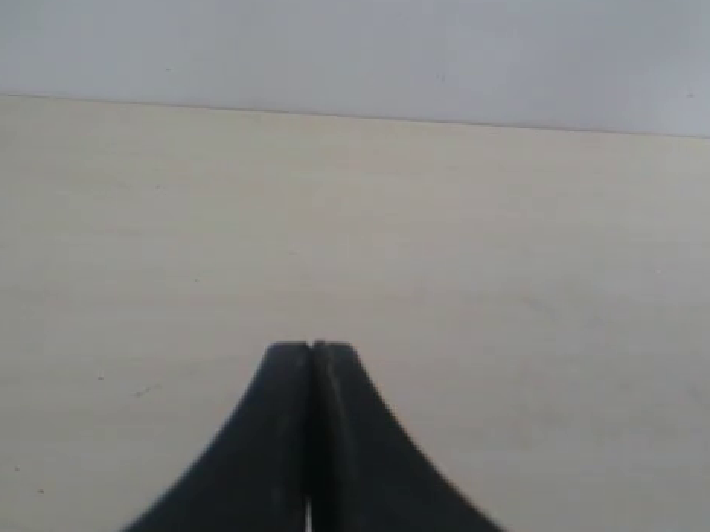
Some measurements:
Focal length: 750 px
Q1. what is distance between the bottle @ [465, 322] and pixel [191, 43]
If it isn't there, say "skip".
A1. skip

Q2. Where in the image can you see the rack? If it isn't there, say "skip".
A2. skip

